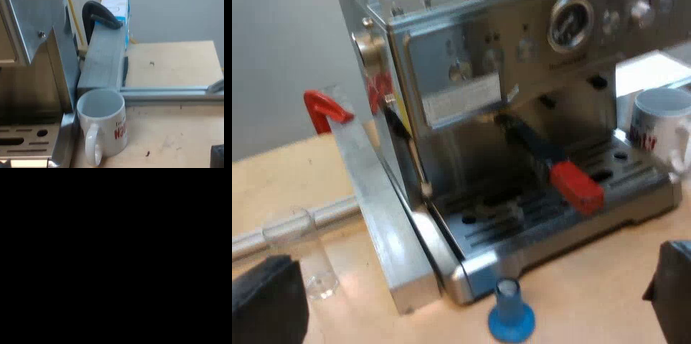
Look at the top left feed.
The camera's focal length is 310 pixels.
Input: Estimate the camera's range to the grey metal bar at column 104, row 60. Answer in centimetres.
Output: I'd say 65.8 cm.
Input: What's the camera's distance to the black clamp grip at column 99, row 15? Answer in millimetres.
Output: It's roughly 792 mm from the lens.
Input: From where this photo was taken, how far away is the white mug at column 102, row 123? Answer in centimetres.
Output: 48.9 cm.
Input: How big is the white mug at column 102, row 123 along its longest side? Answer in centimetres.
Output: It's about 12.1 cm long.
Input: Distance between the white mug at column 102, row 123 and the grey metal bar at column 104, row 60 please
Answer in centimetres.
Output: Looks like 21.1 cm.
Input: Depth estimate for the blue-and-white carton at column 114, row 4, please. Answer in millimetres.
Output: Its depth is about 885 mm.
